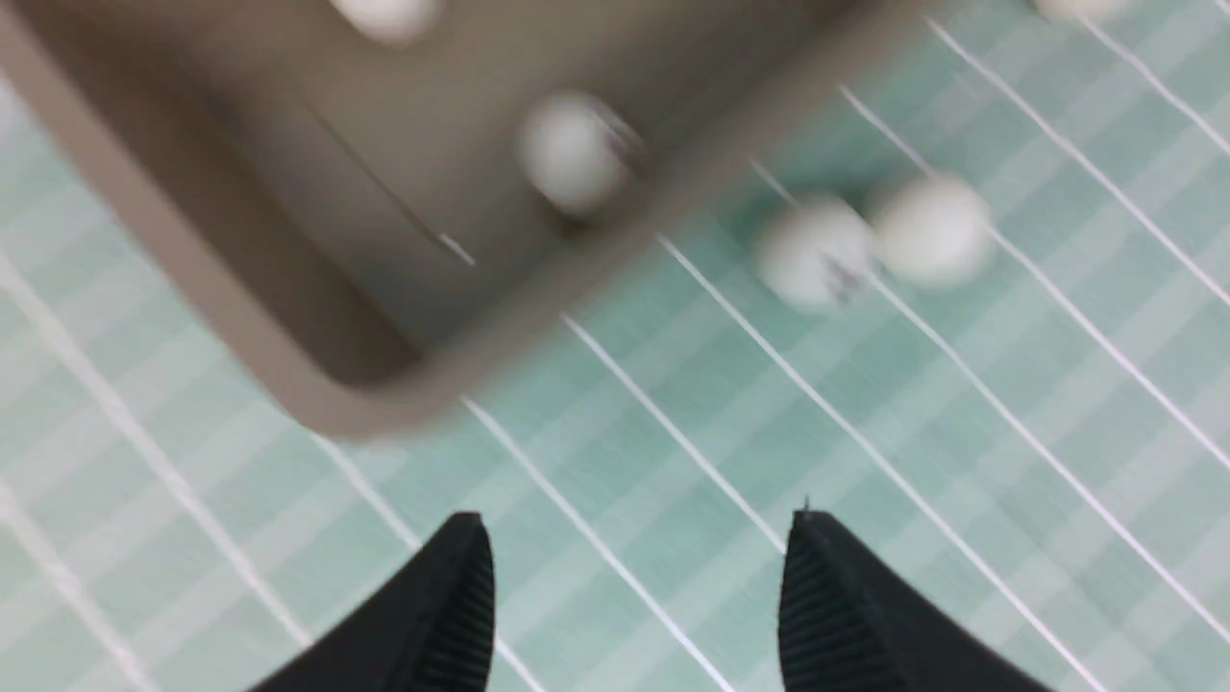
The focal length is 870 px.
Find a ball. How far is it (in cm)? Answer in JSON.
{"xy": [813, 246], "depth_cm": 30.3}
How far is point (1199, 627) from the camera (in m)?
0.312
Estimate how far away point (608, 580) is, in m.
0.311
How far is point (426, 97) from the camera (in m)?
0.347
